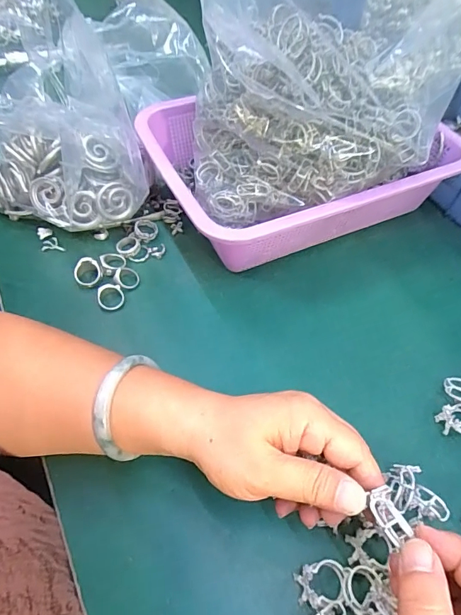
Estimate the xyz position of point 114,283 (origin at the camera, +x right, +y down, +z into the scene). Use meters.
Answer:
(-0.108, -0.022, 0.389)

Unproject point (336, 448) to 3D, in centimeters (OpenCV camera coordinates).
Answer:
(5.7, 7.6, 21.5)

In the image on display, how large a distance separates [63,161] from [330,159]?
0.836 feet

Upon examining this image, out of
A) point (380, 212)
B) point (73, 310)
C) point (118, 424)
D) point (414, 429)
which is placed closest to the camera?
point (118, 424)

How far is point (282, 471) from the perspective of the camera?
20.7 cm

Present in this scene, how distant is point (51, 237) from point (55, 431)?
22.8 centimetres

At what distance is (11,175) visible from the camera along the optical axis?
406mm

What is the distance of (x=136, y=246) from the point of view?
16.36 inches

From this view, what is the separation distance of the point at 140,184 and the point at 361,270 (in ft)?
0.789

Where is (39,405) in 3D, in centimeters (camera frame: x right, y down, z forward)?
(-12.1, 6.2, 26.4)

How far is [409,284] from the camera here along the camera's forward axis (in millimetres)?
405

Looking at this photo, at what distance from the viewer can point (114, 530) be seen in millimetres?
273

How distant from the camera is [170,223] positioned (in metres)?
0.444

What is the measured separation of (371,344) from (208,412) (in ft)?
0.623

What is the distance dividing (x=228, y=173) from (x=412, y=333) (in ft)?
0.738

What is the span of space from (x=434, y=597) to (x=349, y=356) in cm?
20.6

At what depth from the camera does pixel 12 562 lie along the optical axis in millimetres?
200

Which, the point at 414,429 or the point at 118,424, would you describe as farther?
the point at 414,429

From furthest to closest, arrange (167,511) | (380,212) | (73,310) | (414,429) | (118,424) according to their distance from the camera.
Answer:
(380,212) → (73,310) → (414,429) → (167,511) → (118,424)

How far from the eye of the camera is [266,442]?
0.699 feet

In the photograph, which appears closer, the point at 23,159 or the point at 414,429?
the point at 414,429

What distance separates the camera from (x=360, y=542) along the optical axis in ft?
0.844

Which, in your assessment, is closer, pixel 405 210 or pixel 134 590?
pixel 134 590
